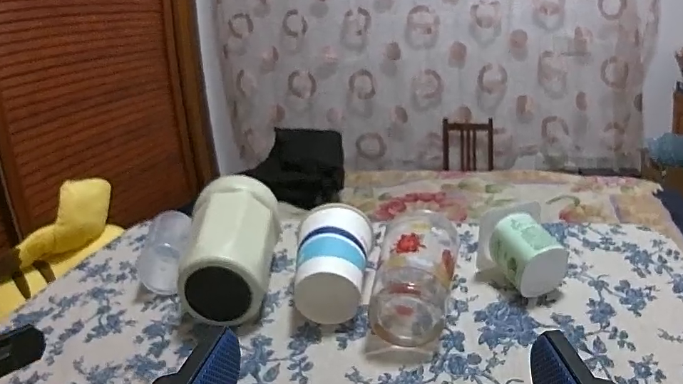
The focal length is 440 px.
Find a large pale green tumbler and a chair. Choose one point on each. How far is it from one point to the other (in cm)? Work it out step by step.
Large pale green tumbler: at (230, 251), depth ~ 30.7 cm
Chair: at (469, 144), depth ~ 209.9 cm
Offset across the image ~ 63.6 cm
Depth offset = 209.9 - 30.7 = 179.2 cm
Straight-line distance = sqrt(offset across the image**2 + depth offset**2) = sqrt(63.6**2 + 179.2**2) = 190.2 cm
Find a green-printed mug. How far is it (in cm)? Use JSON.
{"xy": [526, 258], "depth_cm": 31.4}
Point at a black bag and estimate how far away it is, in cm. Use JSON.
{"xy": [301, 162], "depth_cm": 132.7}
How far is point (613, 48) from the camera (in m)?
1.76
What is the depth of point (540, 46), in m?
1.86
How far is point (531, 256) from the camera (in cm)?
31.3
